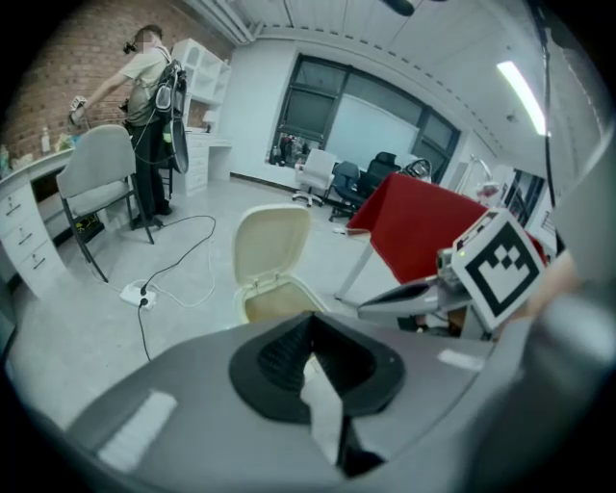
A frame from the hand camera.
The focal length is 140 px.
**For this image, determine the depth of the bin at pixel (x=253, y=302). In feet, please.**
1.2 ft

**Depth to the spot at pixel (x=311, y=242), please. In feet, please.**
4.5 ft

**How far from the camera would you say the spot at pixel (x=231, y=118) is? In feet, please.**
6.0 ft

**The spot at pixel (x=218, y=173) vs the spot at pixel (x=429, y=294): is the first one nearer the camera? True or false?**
False

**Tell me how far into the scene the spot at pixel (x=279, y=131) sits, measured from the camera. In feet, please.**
7.4 ft

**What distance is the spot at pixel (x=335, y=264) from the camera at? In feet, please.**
4.0 ft

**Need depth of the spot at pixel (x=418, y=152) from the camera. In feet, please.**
7.3 ft

